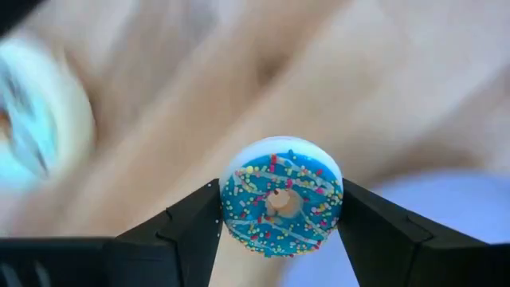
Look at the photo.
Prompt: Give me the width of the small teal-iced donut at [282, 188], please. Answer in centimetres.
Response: 4.2

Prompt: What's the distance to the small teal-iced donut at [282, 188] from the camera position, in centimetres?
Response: 8.7

